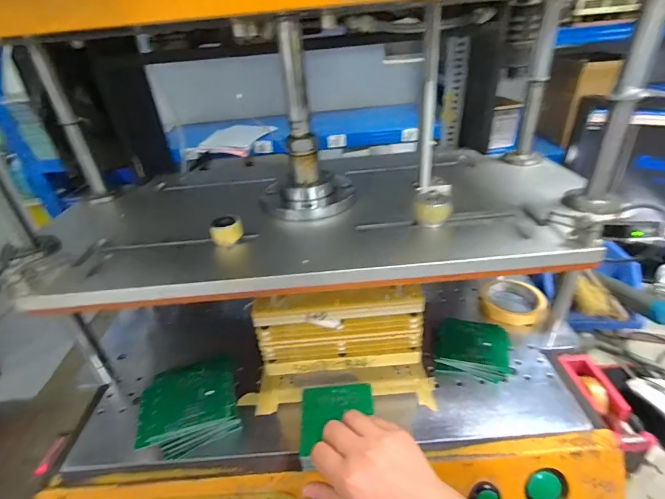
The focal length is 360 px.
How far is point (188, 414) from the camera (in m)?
0.41
